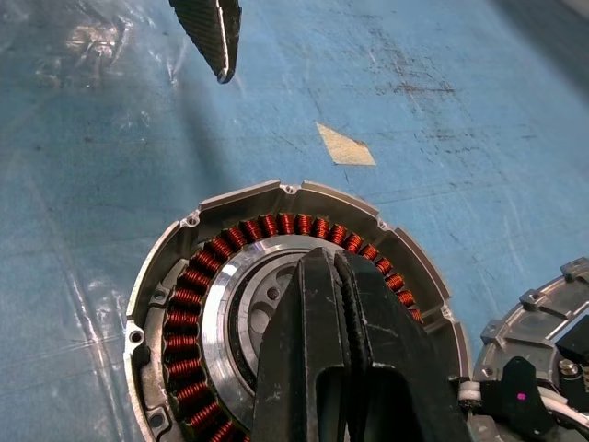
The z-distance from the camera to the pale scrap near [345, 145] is 181 mm.
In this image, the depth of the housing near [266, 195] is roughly 119 mm.
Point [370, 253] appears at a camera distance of 119 mm.
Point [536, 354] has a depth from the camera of 84 mm.
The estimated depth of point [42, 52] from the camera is 153 mm.
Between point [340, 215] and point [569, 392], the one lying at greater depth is point [340, 215].
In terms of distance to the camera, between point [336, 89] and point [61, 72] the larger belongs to point [336, 89].
